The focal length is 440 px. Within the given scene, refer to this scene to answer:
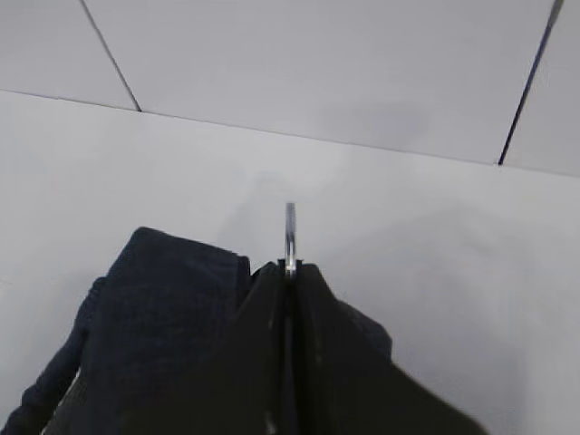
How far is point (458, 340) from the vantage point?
12.58 inches

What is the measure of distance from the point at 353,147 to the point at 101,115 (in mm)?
304

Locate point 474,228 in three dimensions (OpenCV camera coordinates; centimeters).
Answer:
(15.2, 2.3, 37.3)

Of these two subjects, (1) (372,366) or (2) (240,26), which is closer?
(1) (372,366)

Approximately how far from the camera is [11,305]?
38.8 cm

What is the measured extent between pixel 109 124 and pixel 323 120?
25.8 cm

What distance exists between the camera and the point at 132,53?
447mm

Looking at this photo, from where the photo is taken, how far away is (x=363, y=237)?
1.245 ft

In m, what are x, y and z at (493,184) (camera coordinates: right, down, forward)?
(0.179, -0.015, 0.398)

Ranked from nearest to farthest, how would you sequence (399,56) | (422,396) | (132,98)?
(422,396)
(399,56)
(132,98)

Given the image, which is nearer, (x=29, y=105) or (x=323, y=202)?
(x=323, y=202)

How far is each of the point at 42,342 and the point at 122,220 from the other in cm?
12.2

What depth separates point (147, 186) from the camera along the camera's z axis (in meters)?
0.451

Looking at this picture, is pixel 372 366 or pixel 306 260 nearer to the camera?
pixel 372 366

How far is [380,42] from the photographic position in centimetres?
34.4

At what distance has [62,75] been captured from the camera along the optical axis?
518 millimetres

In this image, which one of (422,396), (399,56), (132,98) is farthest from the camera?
(132,98)

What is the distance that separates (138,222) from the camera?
1.392 ft

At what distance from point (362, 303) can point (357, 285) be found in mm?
16

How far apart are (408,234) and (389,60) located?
14.3 cm

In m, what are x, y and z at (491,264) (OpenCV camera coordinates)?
(0.157, 0.049, 0.352)

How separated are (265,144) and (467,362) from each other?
0.274 meters

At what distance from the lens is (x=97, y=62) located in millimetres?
480
